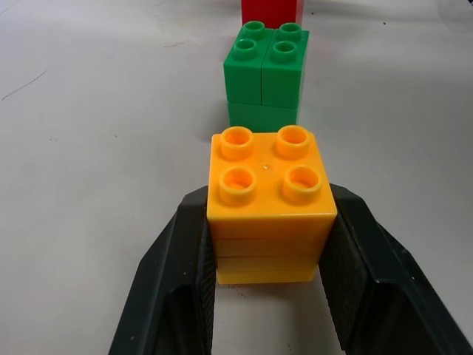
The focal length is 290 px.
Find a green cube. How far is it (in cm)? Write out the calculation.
Position in the image: (244, 62)
Endpoints: (226, 58), (261, 64)
Apparent span = √((261 - 226)² + (64 - 58)²) = 36 px
Real span ≈ 1.5 cm
Depth = focal length · real span / apparent span = 290 · 1.5 / 36 = 12.1 cm
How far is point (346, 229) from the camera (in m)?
0.07
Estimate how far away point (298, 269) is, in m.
0.09
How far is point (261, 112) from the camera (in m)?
0.12
